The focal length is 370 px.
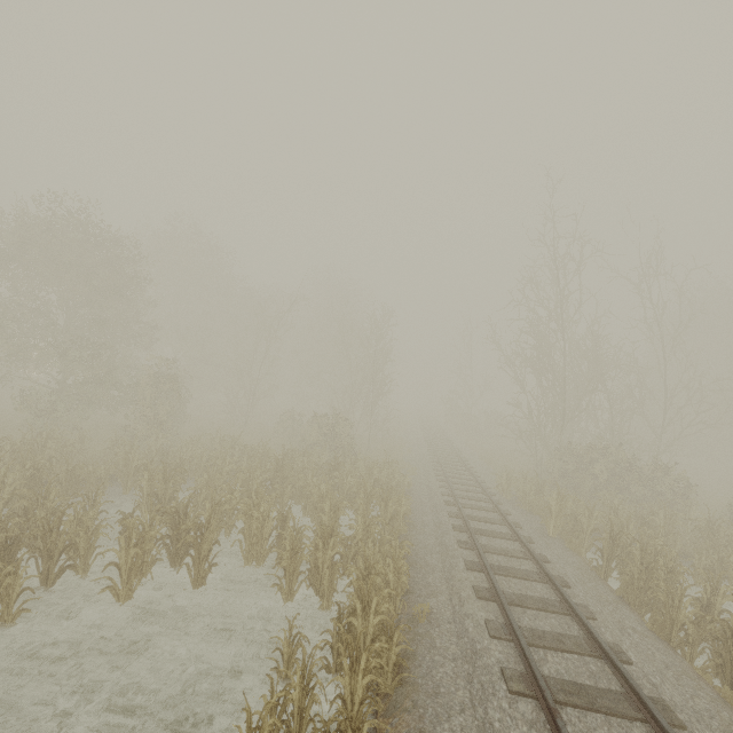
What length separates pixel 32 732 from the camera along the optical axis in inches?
201

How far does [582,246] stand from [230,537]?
21.2 metres

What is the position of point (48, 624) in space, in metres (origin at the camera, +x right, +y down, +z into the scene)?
(-6.03, 4.90, 6.96)

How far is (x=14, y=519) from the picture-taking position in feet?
25.9

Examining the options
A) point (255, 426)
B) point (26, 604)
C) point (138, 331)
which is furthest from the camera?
point (255, 426)

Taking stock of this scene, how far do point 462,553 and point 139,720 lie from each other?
7614 millimetres

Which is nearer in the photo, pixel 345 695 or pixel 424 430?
pixel 345 695

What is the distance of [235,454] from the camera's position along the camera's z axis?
635 inches

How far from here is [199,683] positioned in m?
6.17

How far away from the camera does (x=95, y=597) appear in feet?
25.7

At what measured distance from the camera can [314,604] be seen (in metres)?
8.54

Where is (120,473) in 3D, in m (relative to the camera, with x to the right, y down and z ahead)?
(-9.54, 4.16, 14.23)

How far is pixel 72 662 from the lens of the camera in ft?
20.5

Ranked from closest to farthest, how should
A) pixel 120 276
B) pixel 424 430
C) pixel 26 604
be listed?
pixel 26 604
pixel 120 276
pixel 424 430

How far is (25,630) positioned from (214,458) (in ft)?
23.5

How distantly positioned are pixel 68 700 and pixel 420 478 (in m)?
14.6

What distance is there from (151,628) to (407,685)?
5.08 meters

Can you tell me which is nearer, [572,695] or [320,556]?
[572,695]

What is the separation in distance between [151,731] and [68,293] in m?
18.9

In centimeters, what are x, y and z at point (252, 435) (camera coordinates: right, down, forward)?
(-715, 435, 2298)

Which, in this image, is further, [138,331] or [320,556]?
[138,331]
